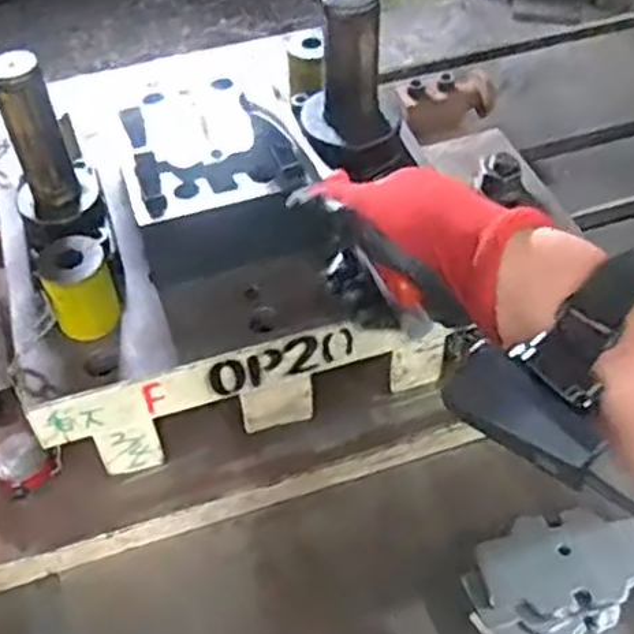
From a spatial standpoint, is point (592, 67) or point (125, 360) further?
point (592, 67)

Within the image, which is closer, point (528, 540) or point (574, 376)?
point (574, 376)

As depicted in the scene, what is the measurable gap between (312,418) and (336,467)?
0.039 metres

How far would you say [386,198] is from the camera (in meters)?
0.421

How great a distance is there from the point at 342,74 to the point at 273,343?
7.42 inches

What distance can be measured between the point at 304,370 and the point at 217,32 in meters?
1.144

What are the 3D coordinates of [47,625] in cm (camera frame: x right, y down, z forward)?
(-17.7, 20.3, 54.7)

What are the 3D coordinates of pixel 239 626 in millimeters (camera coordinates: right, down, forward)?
(-50, 201, 542)

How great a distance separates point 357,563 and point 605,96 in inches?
27.62

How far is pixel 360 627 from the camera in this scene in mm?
536

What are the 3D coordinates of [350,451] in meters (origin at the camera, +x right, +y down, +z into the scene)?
(0.024, 0.097, 0.599)

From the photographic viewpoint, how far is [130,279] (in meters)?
0.567

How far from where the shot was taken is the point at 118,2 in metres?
1.727

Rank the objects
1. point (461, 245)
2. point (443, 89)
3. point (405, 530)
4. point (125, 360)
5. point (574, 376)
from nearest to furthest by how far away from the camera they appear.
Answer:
point (574, 376) < point (461, 245) < point (125, 360) < point (405, 530) < point (443, 89)

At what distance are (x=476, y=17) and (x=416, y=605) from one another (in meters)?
0.764

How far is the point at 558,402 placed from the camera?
347mm

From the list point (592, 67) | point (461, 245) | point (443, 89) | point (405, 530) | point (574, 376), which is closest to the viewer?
point (574, 376)

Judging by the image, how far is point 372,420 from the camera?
60.7 cm

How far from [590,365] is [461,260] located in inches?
3.12

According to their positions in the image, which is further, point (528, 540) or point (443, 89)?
point (443, 89)

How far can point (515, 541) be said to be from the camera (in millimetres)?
534

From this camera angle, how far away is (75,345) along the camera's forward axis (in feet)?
1.743

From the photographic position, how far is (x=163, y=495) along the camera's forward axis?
1.895ft
